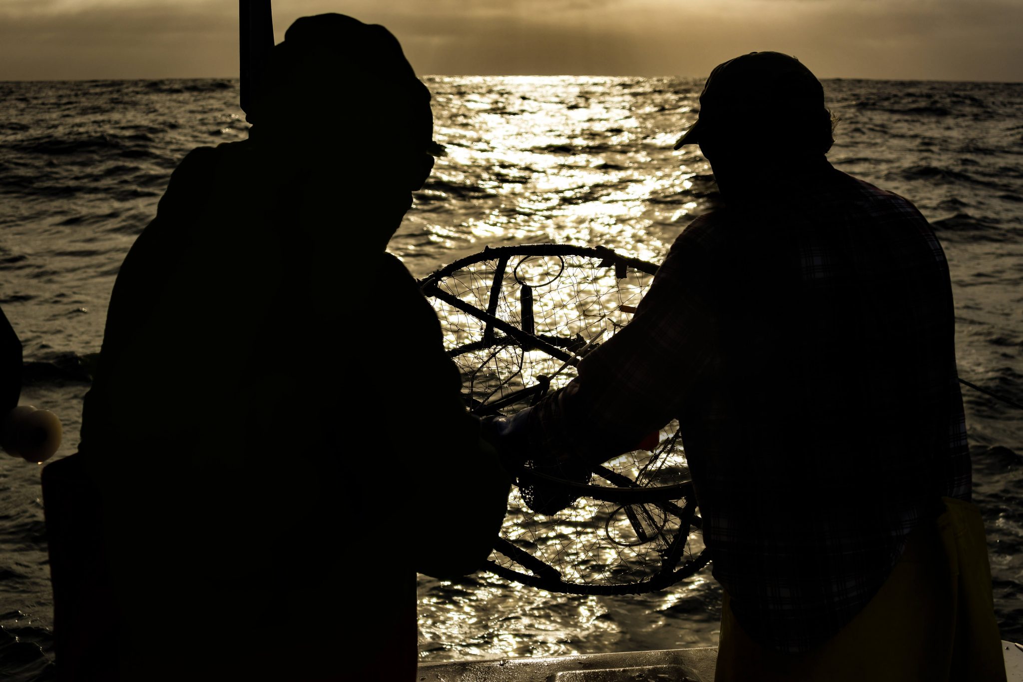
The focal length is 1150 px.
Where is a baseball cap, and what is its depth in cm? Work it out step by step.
Pixel: (755, 90)
Edges: (675, 142), (813, 75)
Span in pixels = sqrt((813 - 675)^2 + (142 - 75)^2) = 153 px
Actual span: about 26.0 cm
Depth = focal length * actual span / span in pixels = 1150 * 26.0 / 153 = 195.4 cm
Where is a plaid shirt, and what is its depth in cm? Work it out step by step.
Pixel: (787, 394)
Edges: (779, 648), (804, 186)
Span in pixels = sqrt((804 - 779)^2 + (648 - 186)^2) = 463 px
Actual span: about 78.0 cm
Depth = focal length * actual span / span in pixels = 1150 * 78.0 / 463 = 193.7 cm
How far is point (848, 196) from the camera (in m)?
1.948
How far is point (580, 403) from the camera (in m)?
2.021
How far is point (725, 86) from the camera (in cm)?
195.2
